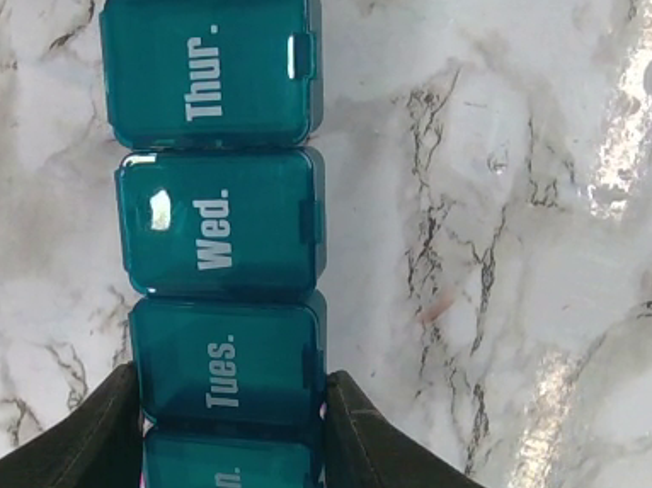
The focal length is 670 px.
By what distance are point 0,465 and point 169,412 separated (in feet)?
0.158

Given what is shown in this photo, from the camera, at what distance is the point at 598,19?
219mm

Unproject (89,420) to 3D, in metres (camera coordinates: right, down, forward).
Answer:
(-0.039, 0.029, 0.104)

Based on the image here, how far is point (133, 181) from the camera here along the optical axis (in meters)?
0.125

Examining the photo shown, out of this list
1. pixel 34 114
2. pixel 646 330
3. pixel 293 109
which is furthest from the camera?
pixel 34 114

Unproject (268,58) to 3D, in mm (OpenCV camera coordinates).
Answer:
(-10, -31, 115)

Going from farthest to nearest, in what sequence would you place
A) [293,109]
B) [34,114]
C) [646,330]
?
1. [34,114]
2. [646,330]
3. [293,109]

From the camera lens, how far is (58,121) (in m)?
0.235

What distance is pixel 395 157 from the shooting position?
0.222 metres

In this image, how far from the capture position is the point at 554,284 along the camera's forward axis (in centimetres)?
21.5

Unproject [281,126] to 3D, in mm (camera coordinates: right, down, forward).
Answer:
(-8, -20, 117)

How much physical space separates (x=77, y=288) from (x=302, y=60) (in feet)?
0.493

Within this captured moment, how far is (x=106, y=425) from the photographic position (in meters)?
0.103

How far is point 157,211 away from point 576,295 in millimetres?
143

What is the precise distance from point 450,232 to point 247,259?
0.362 ft

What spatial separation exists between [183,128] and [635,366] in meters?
0.162

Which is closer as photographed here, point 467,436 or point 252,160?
point 252,160

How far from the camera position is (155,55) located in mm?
119

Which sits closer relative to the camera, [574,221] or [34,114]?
[574,221]

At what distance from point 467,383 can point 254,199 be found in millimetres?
123

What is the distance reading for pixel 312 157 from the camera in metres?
0.120

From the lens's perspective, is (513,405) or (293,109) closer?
(293,109)

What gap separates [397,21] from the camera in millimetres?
225
